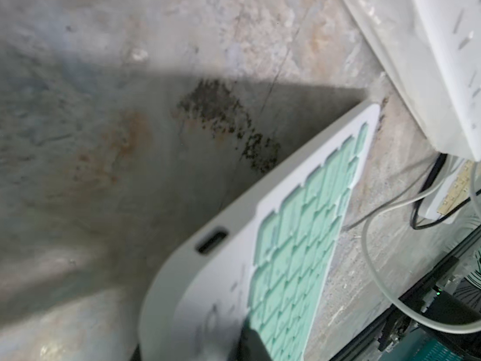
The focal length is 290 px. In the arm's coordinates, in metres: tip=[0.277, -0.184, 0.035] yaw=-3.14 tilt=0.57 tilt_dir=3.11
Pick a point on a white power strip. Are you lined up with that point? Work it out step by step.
White power strip: at (428, 8)
Spot straight below the gripper: (197, 342)
Error right in the picture ≈ 0.092 m
Error up in the picture ≈ 0.090 m
Picture right, in the arm's axes = (cos(yaw), sin(yaw)) = (cos(-3.14), sin(-3.14)) = (-1.000, -0.002)
Picture up, in the arm's axes = (-sin(yaw), cos(yaw)) = (0.002, -1.000)
Move = error right × picture right + error up × picture up = 0.092 × (-1.000, -0.002) + 0.090 × (0.002, -1.000) = (-0.092, -0.090) m
Target = tip + move = (0.277, -0.184) + (-0.092, -0.090) = (0.185, -0.274) m
Length of the move = √((-0.092)² + (-0.090)²) = 0.129 m
Lined up (within 0.02 m)? 0.129 ≥ 0.02, so no
